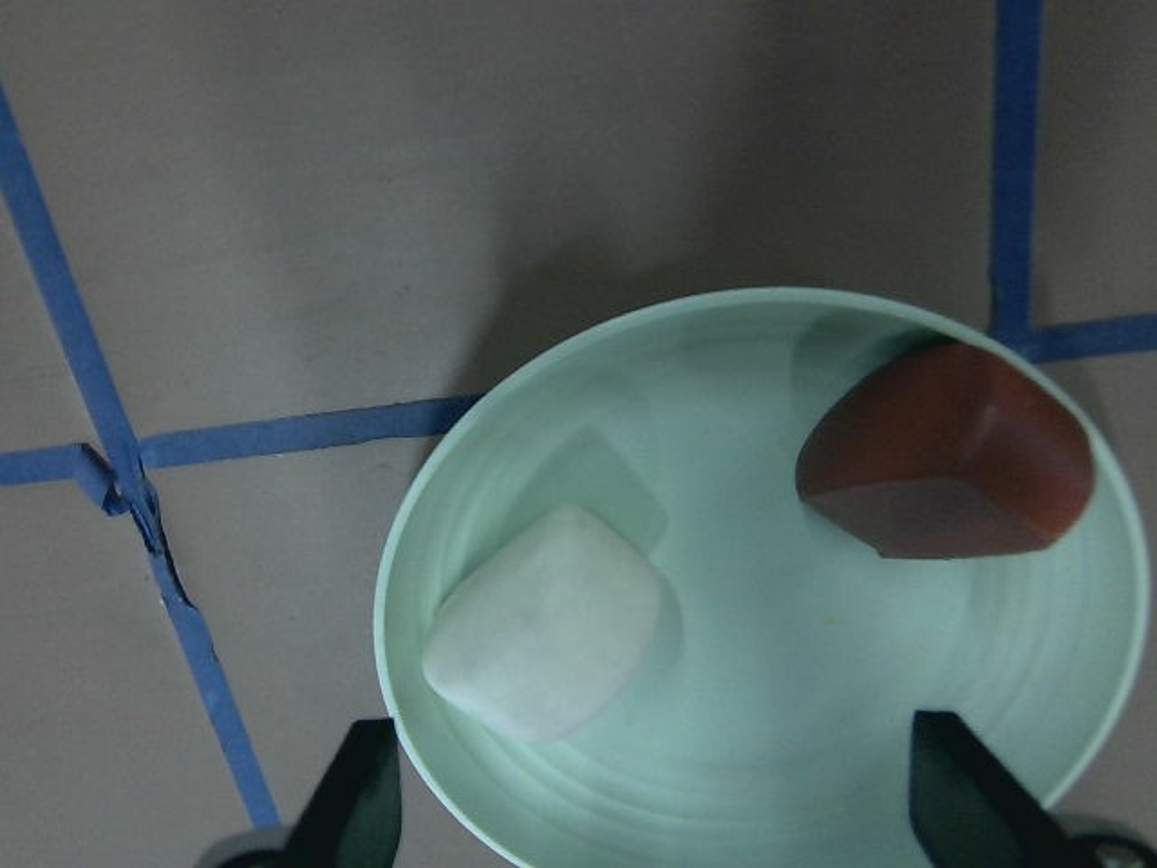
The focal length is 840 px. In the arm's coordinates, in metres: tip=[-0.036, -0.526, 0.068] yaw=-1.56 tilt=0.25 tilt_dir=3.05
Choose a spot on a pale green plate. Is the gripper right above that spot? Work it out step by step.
Pale green plate: at (752, 749)
Spot straight below the gripper: (638, 588)
Error right in the picture ≈ 0.036 m
Error up in the picture ≈ -0.071 m
Picture right, in the arm's axes = (cos(yaw), sin(yaw)) = (cos(-1.56), sin(-1.56)) = (0.011, -1.000)
Picture up, in the arm's axes = (-sin(yaw), cos(yaw)) = (1.000, 0.011)
Move = error right × picture right + error up × picture up = 0.036 × (0.011, -1.000) + (-0.071) × (1.000, 0.011) = (-0.071, -0.037) m
Target = tip + move = (-0.036, -0.526) + (-0.071, -0.037) = (-0.107, -0.563) m
Length of the move = √((-0.071)² + (-0.037)²) = 0.080 m
Lined up (within 0.02 m)? 0.080 ≥ 0.02, so no
